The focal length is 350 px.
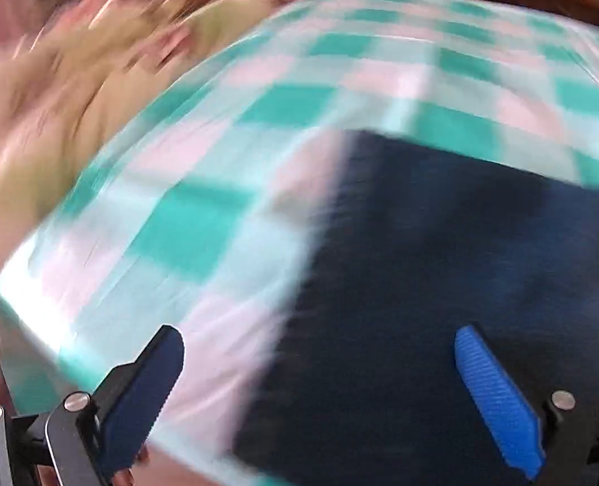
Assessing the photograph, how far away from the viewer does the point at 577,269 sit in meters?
0.118

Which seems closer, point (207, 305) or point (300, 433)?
point (300, 433)

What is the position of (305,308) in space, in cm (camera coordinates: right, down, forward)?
(0.2, 2.5, 13.1)

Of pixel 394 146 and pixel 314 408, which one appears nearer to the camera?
pixel 314 408

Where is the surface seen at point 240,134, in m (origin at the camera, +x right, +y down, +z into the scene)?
(-0.038, -0.068, 0.209)

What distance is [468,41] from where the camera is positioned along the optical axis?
0.888 feet

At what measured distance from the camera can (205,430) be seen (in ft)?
0.352

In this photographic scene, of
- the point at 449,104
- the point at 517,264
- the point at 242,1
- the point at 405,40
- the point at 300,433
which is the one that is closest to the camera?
the point at 300,433

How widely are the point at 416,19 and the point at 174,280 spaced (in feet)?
1.206

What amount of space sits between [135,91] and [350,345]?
38.0 centimetres

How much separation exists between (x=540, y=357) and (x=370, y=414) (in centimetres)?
6.7

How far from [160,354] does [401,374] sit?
79mm

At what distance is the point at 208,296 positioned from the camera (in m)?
0.140

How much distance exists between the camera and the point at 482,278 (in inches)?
4.92

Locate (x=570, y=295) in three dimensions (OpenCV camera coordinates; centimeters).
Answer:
(11.3, 2.3, 11.2)

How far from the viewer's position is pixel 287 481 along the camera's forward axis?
9.4 cm

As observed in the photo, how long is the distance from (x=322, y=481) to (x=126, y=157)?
8.92 inches

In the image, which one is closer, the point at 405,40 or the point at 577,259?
the point at 577,259

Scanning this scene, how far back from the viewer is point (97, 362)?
5.05 inches

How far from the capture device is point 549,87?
213 mm

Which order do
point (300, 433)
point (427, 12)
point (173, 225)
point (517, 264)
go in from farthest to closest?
1. point (427, 12)
2. point (173, 225)
3. point (517, 264)
4. point (300, 433)

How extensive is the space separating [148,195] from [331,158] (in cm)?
10.7

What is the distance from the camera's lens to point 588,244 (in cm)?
12.3
